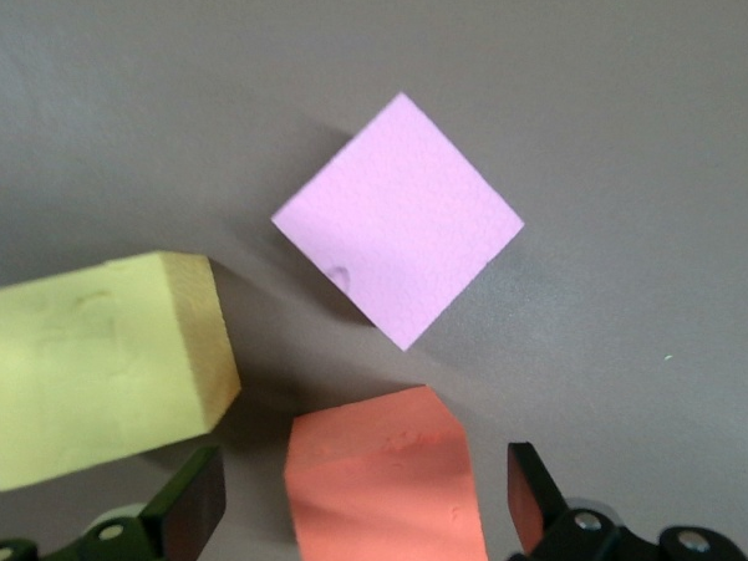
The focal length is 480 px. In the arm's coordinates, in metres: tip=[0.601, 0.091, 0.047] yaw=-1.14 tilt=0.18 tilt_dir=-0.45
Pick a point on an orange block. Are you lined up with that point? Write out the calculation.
Orange block: pixel (381, 484)
Going straight down, the gripper lands at: (366, 450)
Offset right in the picture ≈ 0.004 m
Offset up in the picture ≈ -0.011 m
Picture right, in the arm's axes = (cos(yaw), sin(yaw)) = (cos(-1.14), sin(-1.14)) = (0.418, -0.909)
Picture up, in the arm's axes = (-sin(yaw), cos(yaw)) = (0.909, 0.418)
Move = offset right × picture right + offset up × picture up = 0.004 × (0.418, -0.909) + (-0.011) × (0.909, 0.418) = (-0.008, -0.008) m
Goal = tip + move = (0.601, 0.091) + (-0.008, -0.008) = (0.593, 0.083) m
Distance to move = √((-0.008)² + (-0.008)²) = 0.011 m
Lined up (within 0.02 m)? 0.011 < 0.02, so yes
